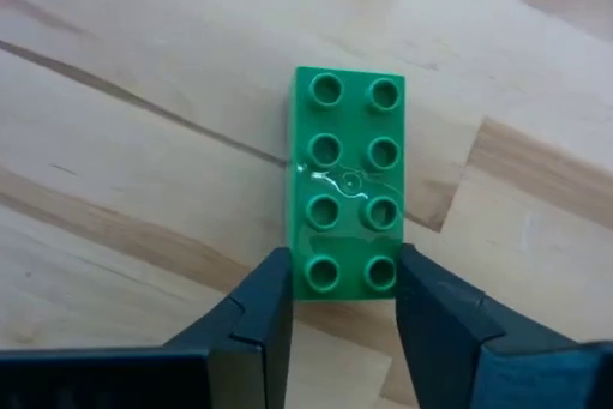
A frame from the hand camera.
check: width of the green block at (347, 103) < 2 inches? yep
